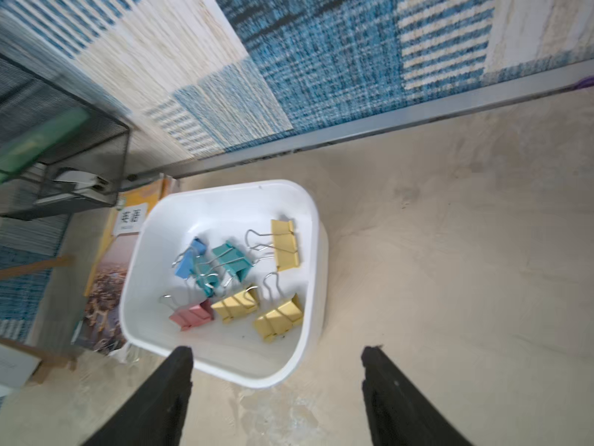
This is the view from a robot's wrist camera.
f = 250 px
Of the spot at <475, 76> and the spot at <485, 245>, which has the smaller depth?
spot at <485, 245>
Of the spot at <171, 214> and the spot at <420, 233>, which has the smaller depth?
spot at <420, 233>
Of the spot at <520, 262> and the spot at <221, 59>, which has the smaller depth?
spot at <520, 262>
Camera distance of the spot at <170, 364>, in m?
0.079
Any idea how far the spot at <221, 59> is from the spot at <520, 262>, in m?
0.328
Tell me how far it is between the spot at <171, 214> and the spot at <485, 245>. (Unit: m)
0.343
